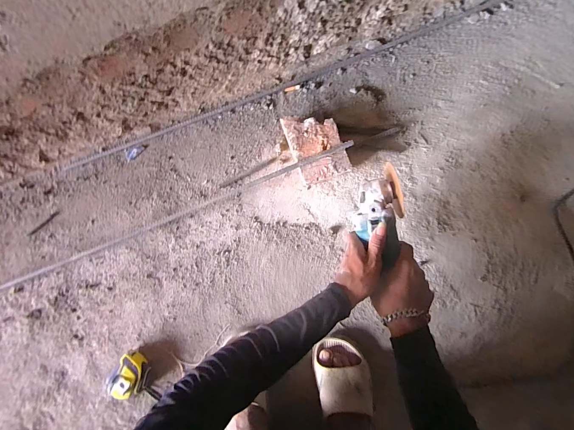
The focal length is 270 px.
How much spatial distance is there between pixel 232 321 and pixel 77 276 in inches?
14.17

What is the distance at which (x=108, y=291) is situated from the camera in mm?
577

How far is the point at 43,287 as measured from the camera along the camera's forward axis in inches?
23.23

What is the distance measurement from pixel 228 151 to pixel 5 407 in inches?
28.88

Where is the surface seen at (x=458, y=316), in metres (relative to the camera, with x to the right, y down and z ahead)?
(0.338, 0.200, 0.525)

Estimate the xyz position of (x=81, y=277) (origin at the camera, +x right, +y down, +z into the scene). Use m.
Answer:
(-0.451, 0.137, 0.585)

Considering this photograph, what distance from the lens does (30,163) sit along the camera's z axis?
1.956 feet

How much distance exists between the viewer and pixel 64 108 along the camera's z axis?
491mm

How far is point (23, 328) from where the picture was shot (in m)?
0.58

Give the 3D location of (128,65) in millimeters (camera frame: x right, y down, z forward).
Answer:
(-268, -252, 448)

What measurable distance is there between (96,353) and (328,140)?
0.66 meters

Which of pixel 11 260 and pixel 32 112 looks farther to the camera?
pixel 11 260

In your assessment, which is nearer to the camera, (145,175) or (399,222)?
(399,222)

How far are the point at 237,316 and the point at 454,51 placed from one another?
74.8cm

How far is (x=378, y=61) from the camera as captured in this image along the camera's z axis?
1.958ft

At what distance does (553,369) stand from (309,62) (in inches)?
31.38

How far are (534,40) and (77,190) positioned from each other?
1081mm

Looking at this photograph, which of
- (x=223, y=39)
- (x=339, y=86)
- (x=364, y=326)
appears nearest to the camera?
(x=223, y=39)

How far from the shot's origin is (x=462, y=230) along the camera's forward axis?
0.55 m

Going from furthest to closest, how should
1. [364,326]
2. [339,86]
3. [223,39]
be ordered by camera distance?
1. [339,86]
2. [364,326]
3. [223,39]

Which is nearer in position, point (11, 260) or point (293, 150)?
point (293, 150)

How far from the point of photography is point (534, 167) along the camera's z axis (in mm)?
546

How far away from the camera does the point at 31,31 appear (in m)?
0.34
